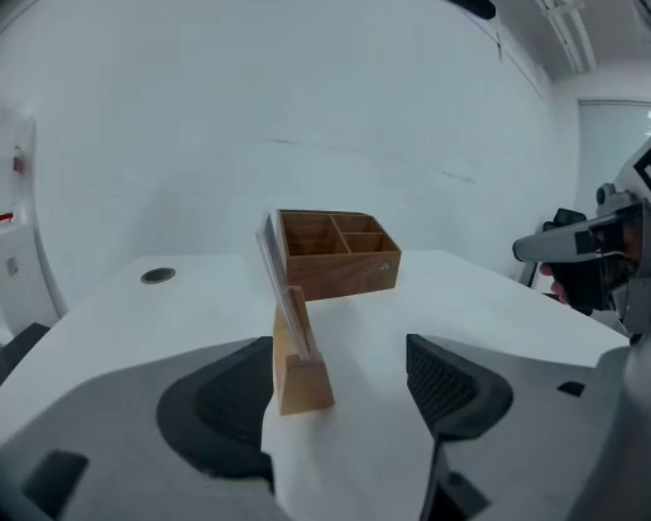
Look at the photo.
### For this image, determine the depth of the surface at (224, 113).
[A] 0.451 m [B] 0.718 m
[A]

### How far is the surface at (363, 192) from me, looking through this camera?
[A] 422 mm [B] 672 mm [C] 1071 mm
[B]

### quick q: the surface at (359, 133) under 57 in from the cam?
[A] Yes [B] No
[A]

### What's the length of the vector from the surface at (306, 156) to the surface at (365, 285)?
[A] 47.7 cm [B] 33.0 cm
[A]

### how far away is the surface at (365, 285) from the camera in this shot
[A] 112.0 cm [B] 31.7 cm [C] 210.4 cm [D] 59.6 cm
[B]

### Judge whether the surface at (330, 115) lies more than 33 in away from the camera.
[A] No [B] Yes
[A]

